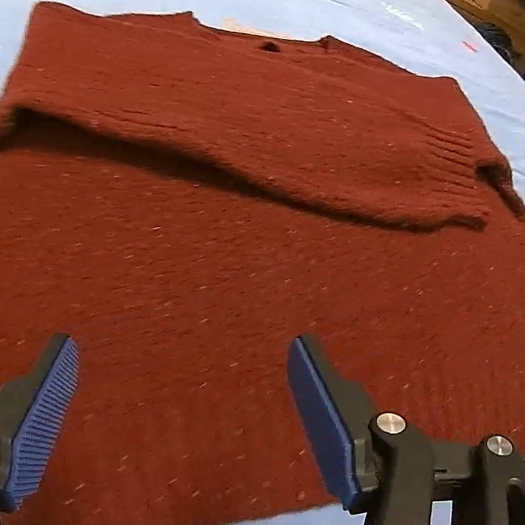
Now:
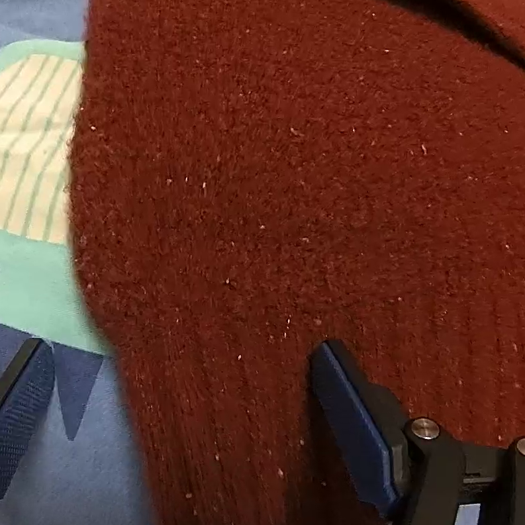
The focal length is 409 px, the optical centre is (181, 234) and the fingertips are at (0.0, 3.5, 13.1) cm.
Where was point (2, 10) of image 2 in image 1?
out of view
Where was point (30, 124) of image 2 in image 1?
out of view
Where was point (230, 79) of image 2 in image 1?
[40, 270]
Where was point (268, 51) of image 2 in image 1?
[67, 245]
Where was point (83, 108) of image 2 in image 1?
out of view
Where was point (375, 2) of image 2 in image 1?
[156, 184]
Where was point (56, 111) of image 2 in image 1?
out of view
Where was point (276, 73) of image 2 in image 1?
[70, 262]
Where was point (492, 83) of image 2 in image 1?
[248, 233]
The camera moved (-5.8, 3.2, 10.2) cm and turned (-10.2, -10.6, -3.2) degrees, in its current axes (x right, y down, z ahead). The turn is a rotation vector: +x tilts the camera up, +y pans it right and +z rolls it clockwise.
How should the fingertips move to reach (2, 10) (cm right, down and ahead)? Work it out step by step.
Same point in image 1: out of view, so can't triangulate
Estimated depth ≈ 17.6 cm
Right of the camera ≈ -9.4 cm
Down from the camera ≈ -11.7 cm
Offset = (right, down, depth) − fingertips = (-9.4, -11.7, 17.6) − (0.0, 3.5, 13.1) = (-9.4, -15.2, 4.5) cm
Would the fingertips close on that exact spot? no
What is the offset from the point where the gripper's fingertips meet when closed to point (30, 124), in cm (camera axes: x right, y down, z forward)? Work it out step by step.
Same point in image 1: out of view, so can't triangulate
Estimated depth ≈ 14.2 cm
Right of the camera ≈ -5.7 cm
Down from the camera ≈ -4.1 cm
Offset = (right, down, depth) − fingertips = (-5.7, -4.1, 14.2) − (0.0, 3.5, 13.1) = (-5.7, -7.6, 1.1) cm
Would the fingertips close on that exact spot? no
